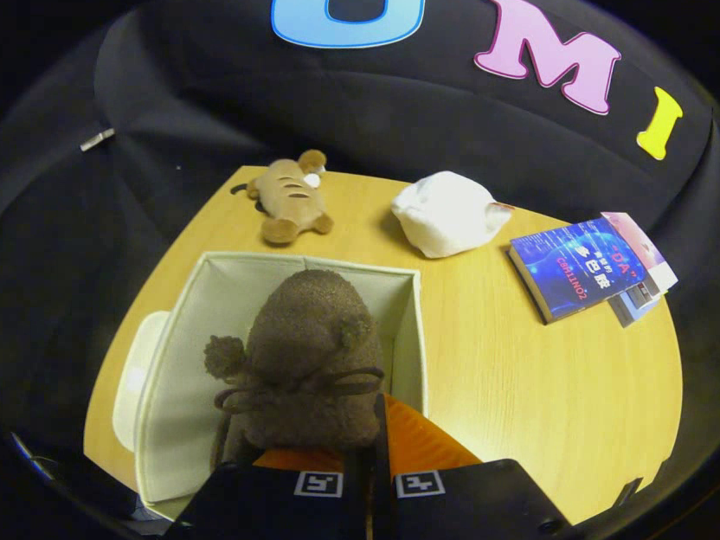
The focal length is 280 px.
> Depth to the tabletop at column 545, row 393, please.
30.7 centimetres
> Is the gap between the camera and the plush toy at column 290, row 196 smaller than 100 centimetres? (Y/N)
Y
> Give me the range from the camera to the spot at column 260, row 155.
67.6 centimetres
> Work out how far the spot at column 139, row 375 is from the camera's viewpoint.
27.9 centimetres
